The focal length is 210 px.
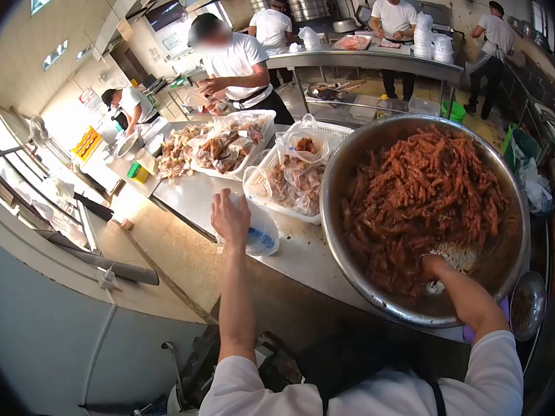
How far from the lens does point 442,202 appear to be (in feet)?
1.59

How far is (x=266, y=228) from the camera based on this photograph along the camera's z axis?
2.028 ft

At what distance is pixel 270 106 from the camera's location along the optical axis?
1279 mm

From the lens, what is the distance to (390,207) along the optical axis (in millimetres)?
570

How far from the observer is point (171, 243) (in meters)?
2.13

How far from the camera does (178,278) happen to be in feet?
6.18

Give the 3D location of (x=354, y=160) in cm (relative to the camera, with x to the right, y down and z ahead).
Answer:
(26.0, -15.7, 67.2)

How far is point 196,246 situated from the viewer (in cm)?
197.9

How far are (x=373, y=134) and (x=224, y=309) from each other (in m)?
0.69

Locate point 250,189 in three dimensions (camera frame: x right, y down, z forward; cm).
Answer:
(-9.8, -6.7, 76.2)

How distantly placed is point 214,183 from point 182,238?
4.202 feet

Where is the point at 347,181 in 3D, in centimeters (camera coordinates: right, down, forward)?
(22.5, -8.6, 65.5)

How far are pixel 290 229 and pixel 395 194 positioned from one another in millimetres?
399

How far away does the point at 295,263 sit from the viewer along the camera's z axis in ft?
2.36

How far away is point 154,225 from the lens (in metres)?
2.38

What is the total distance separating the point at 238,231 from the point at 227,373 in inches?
12.06
